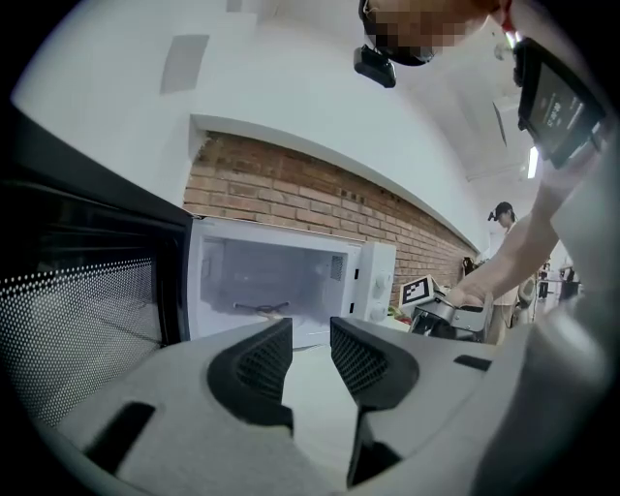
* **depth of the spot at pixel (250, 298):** 44 cm
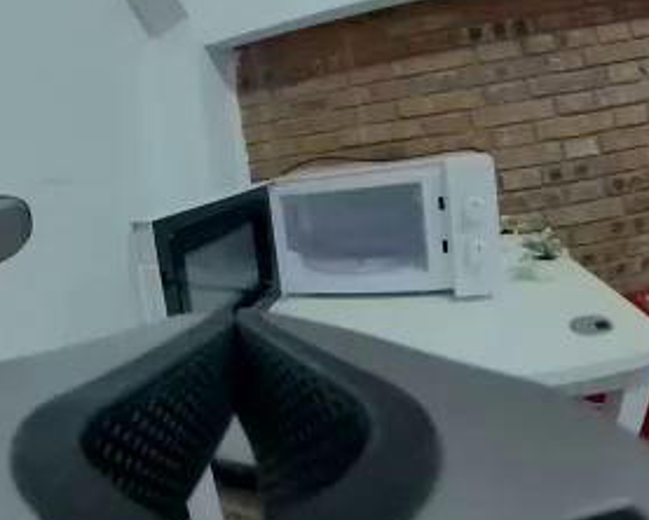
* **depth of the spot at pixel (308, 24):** 83 cm
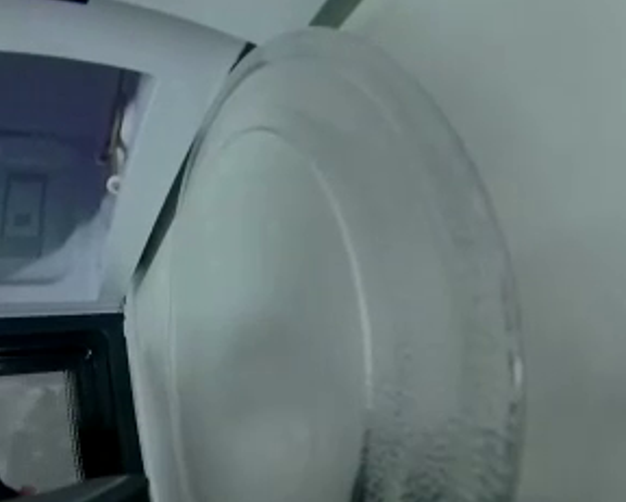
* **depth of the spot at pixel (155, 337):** 27 cm
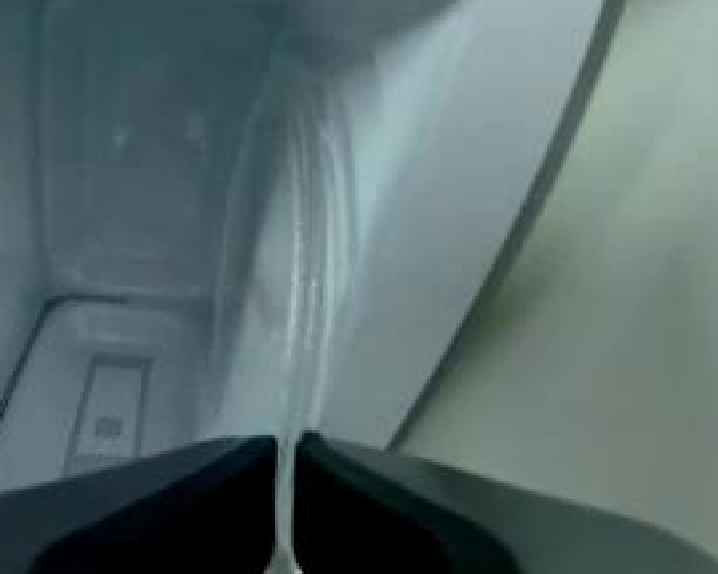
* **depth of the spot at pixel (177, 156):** 30 cm
